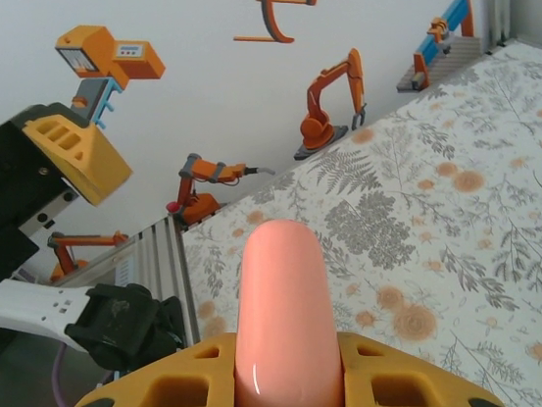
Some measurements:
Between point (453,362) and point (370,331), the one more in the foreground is point (453,362).
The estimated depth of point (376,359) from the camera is 7.6 centimeters.
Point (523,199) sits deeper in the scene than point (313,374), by 39.5 centimeters.
